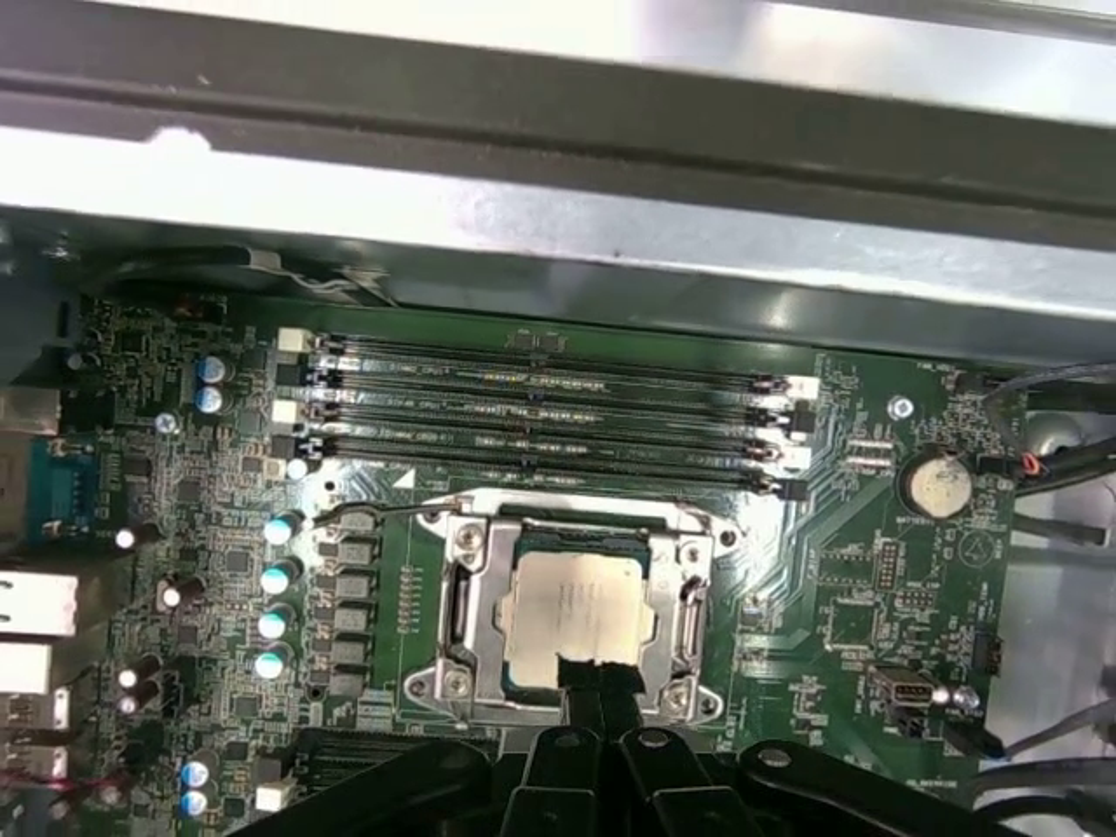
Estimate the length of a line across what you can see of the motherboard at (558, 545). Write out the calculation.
Physical size ~ 28.6 cm
Edge pixels: (118, 569), (1010, 522)
Apparent size = sqrt((1010 - 118)**2 + (569 - 522)**2) = 893 px
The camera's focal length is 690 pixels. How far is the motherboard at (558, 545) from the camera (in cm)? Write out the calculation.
Depth = focal length * physical size / apparent size = 690 * 28.6 / 893 = 22.1 cm
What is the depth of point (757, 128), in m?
0.064
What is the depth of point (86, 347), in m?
0.207
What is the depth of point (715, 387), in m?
0.218
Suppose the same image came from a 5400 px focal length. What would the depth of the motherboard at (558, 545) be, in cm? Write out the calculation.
Depth = focal length * physical size / apparent size = 5400 * 28.6 / 893 = 172.9 cm
